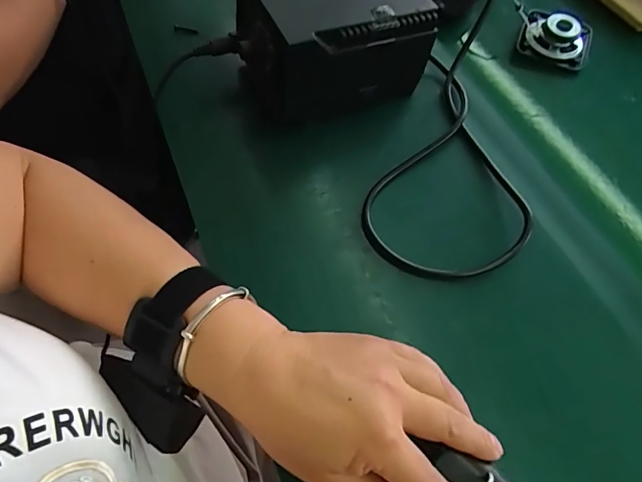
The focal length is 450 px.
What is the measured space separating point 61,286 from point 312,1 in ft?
1.221

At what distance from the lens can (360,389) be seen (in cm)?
22.7

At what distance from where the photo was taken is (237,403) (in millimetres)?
227

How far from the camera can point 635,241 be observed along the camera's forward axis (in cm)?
38.2

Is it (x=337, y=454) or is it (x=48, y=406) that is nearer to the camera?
(x=48, y=406)

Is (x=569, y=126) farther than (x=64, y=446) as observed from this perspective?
Yes

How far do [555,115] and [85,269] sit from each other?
42.4 centimetres

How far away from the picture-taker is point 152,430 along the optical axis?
251 millimetres

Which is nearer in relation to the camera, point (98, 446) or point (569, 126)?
point (98, 446)

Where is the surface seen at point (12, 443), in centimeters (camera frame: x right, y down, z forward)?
(-12.5, 8.2, 17.1)

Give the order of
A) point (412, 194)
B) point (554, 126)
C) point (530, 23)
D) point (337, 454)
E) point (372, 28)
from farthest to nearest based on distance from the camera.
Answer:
point (530, 23)
point (554, 126)
point (412, 194)
point (372, 28)
point (337, 454)

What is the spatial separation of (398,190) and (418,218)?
0.093 feet

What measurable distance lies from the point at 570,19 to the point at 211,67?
35.3cm

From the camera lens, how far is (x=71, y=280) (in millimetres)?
250

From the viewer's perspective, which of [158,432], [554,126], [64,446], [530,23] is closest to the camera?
[64,446]

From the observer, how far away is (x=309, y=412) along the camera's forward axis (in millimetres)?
219

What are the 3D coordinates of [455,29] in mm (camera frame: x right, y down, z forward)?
(143, -230, 493)

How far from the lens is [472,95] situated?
1.397 ft

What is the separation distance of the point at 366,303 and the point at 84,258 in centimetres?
19.1

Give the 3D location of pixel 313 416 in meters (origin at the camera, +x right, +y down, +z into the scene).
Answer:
(-0.005, 0.084, 0.219)

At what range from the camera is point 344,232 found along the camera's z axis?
35.6 centimetres

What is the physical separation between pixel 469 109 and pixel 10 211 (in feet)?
1.245

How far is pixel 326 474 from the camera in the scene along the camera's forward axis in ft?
0.732
